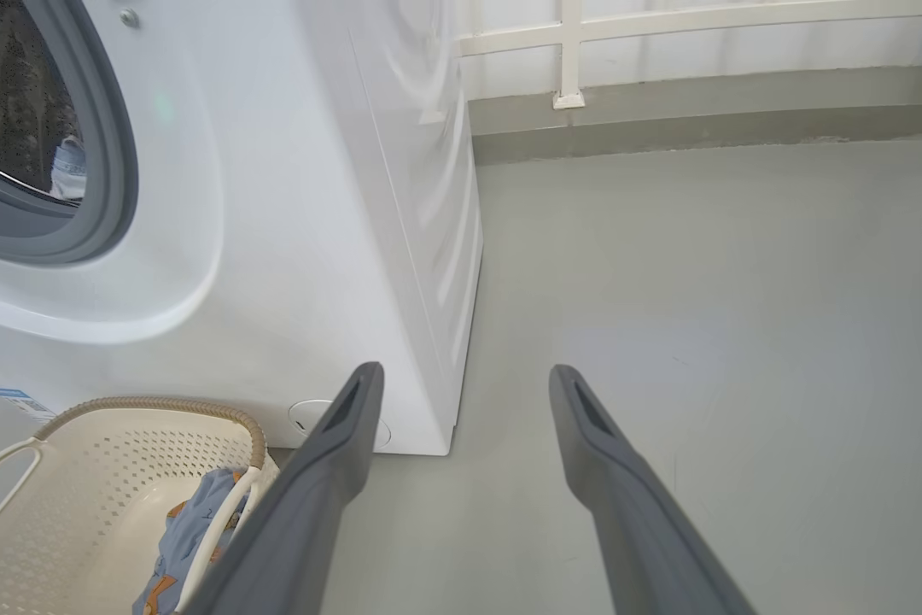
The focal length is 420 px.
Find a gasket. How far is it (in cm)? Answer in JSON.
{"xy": [107, 172], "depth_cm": 26.8}
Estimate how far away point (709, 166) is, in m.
0.809
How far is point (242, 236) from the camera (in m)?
0.269
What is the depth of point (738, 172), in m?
0.779
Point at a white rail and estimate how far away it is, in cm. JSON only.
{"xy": [564, 52], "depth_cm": 86.6}
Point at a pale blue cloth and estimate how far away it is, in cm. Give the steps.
Pixel: (67, 166)
Edges: (67, 200), (70, 136)
Size in pixels = sqrt((70 - 67)**2 + (200 - 136)**2) = 64 px
Physical size ~ 6.0 cm
Depth = focal length * physical size / size in pixels = 420 * 6.0 / 64 = 39.4 cm
